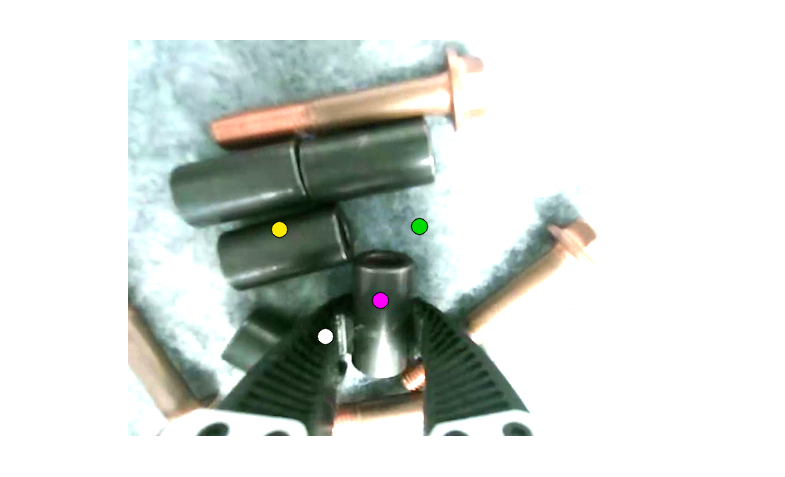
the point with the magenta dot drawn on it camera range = 10 cm.
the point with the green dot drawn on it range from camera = 11 cm.
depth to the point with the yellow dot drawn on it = 10 cm.
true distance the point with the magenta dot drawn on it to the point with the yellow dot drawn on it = 3 cm.
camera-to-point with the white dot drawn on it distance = 10 cm.
